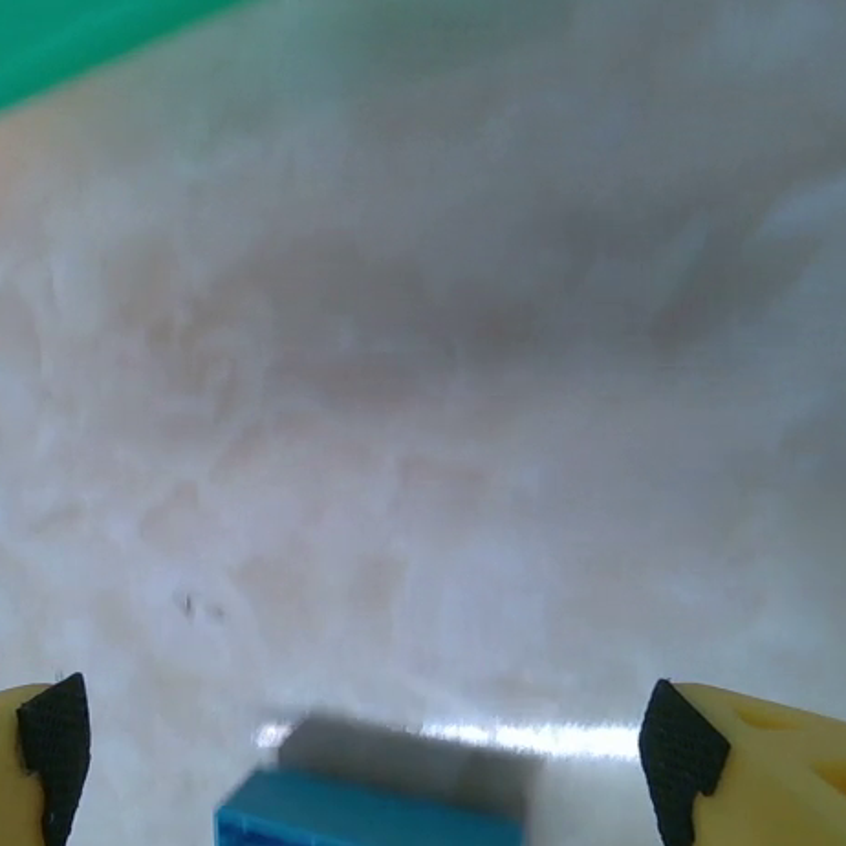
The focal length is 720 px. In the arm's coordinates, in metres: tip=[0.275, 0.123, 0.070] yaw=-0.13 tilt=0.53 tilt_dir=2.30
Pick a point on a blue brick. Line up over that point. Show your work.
Blue brick: at (367, 835)
Where the gripper would land: (480, 585)
Gap right in the image ≈ -0.019 m
Gap up in the image ≈ -0.051 m
Image right, in the arm's axes = (cos(yaw), sin(yaw)) = (cos(-0.13), sin(-0.13)) = (0.992, -0.130)
Image up, in the arm's axes = (-sin(yaw), cos(yaw)) = (0.130, 0.992)
Move = gap right × image right + gap up × image up = -0.019 × (0.992, -0.130) + (-0.051) × (0.130, 0.992) = (-0.025, -0.048) m
Goal = tip + move = (0.275, 0.123) + (-0.025, -0.048) = (0.250, 0.075) m
Length of the move = √((-0.025)² + (-0.048)²) = 0.054 m
Lined up before the move (within 0.02 m)? 0.054 ≥ 0.02, so no
